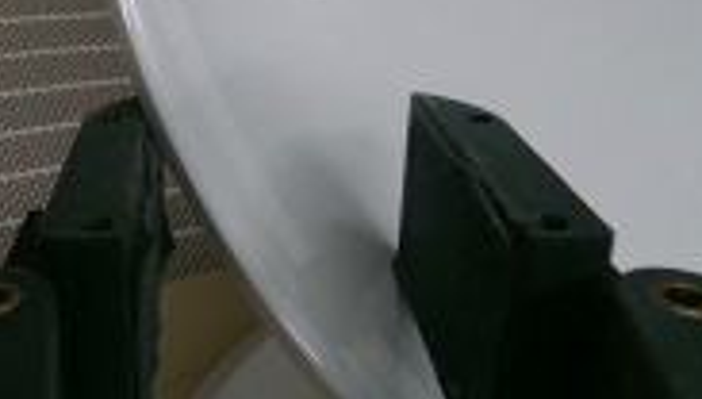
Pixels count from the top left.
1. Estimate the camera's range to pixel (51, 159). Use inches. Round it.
Maybe 9 inches.
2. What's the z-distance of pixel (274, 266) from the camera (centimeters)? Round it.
The camera is 9 centimeters from pixel (274, 266).
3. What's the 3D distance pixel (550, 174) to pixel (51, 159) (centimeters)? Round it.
roughly 17 centimeters
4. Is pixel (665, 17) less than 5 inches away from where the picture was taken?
no
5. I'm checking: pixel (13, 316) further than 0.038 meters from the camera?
yes
